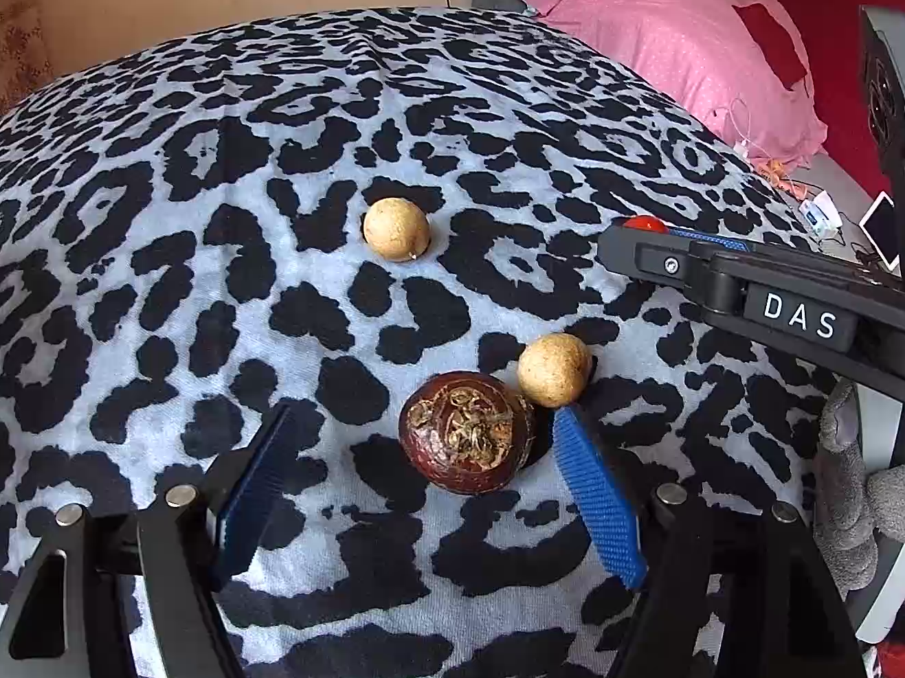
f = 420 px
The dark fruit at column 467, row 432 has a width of 4 centimetres.
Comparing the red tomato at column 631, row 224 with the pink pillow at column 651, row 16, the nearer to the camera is the red tomato.
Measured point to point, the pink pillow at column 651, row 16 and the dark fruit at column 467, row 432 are 134 centimetres apart.
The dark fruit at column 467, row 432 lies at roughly 12 centimetres from the camera.
